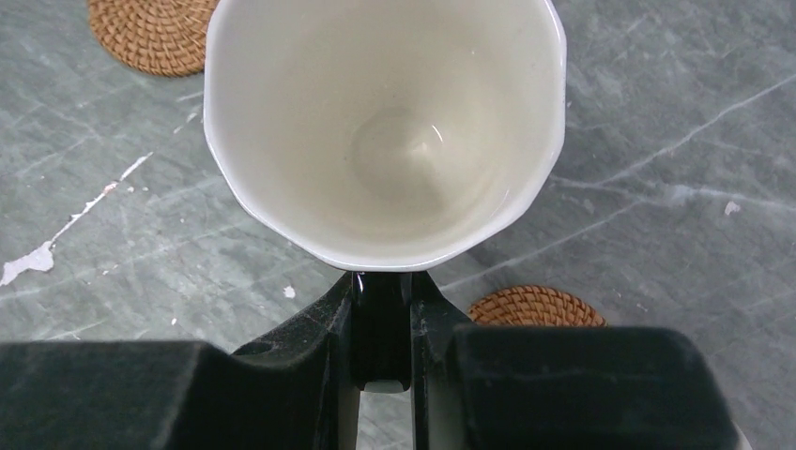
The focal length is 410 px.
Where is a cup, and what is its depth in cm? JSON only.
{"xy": [385, 108], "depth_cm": 15.0}
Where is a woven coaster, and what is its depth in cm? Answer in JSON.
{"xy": [523, 305], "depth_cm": 23.2}
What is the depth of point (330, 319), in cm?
9.2
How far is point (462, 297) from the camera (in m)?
0.24
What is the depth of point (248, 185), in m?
0.10
